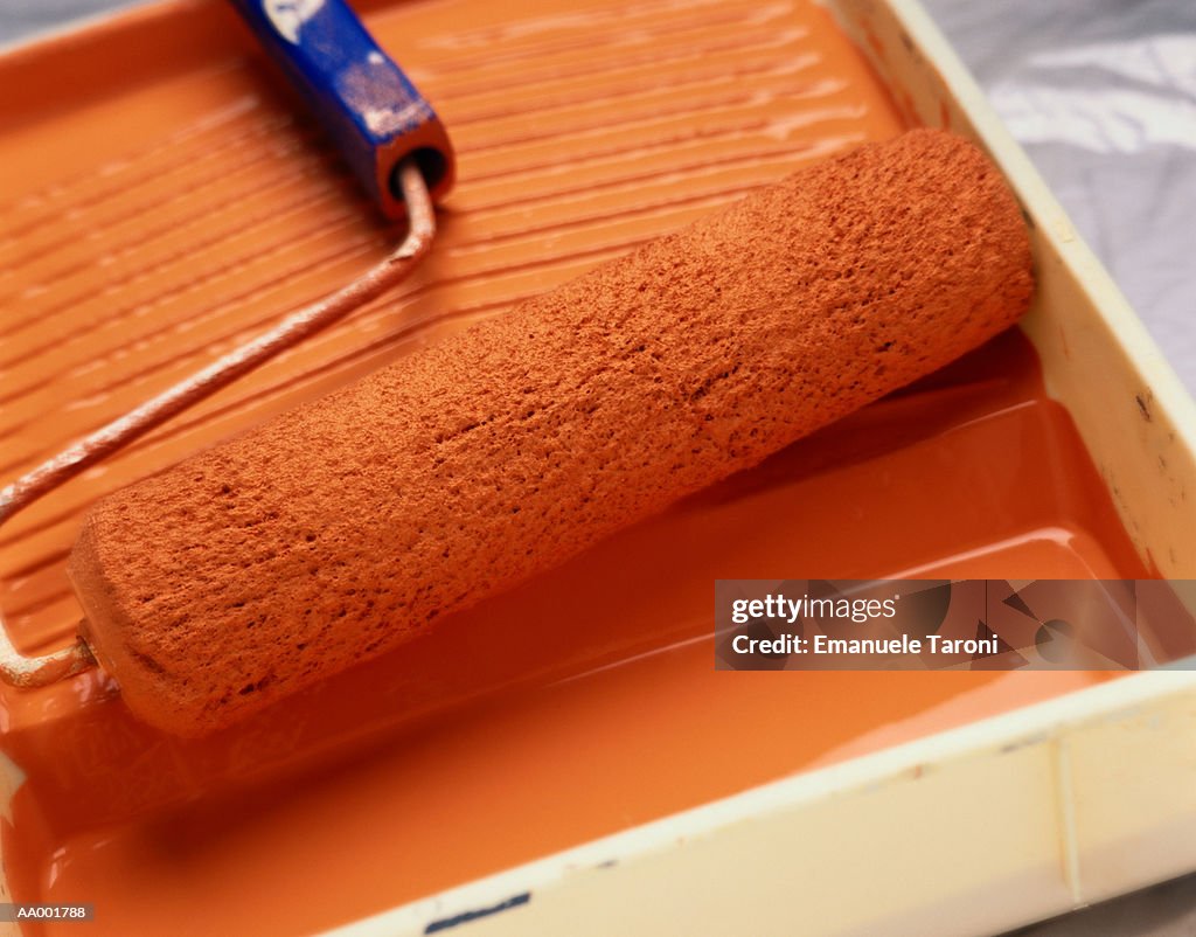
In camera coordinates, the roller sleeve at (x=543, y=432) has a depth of 42 cm.
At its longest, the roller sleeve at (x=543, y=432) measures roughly 22 cm.
